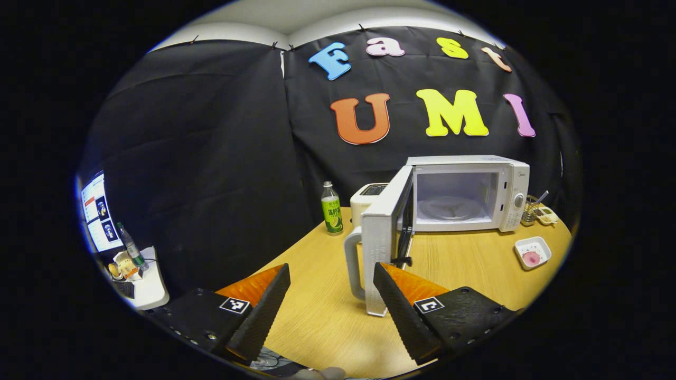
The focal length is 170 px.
Tell me the distance from the viewpoint to the point at (431, 221). [centimeters] Digits only.

44

From the camera's point of view, how much farther is the point at (349, 69) than the point at (463, 197)? [centimeters] Digits only.

17

Of the two, the point at (260, 134) and the point at (448, 207), which is closest to the camera?

point at (448, 207)

Need depth of the point at (356, 76) from the camera. [centimeters] Digits only.

66

